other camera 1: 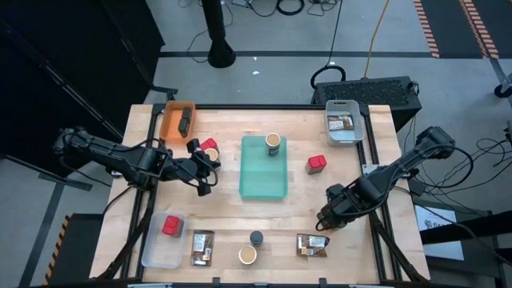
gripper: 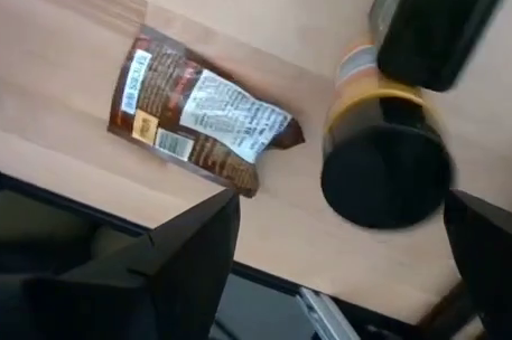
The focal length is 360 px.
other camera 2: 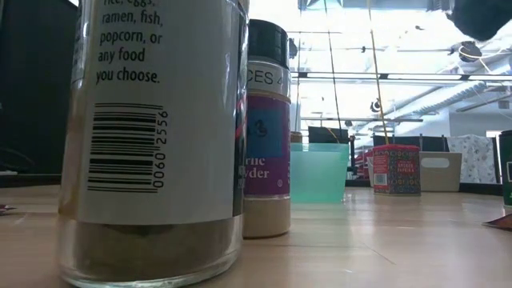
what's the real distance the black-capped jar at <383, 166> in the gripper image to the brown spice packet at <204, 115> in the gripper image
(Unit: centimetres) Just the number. 14.7
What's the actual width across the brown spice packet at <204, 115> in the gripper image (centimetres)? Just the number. 10.1
